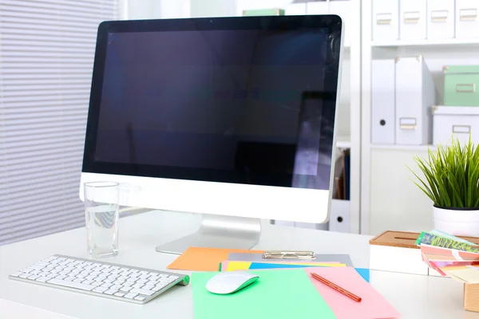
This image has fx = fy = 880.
narrower than 0.1 meters, the glass of water located at column 101, row 218? (yes/no) Yes.
How long is the white keyboard located at column 100, row 278 in actual size, in metres? 0.33 meters.
Longest side of the glass of water located at column 101, row 218 — how long, in metres? 0.15 meters.
Estimate the actual length of the white storage box located at column 413, row 101. [metres] 0.29 meters.
how long is the monitor stand located at column 219, row 234
[metres] 0.23 meters.
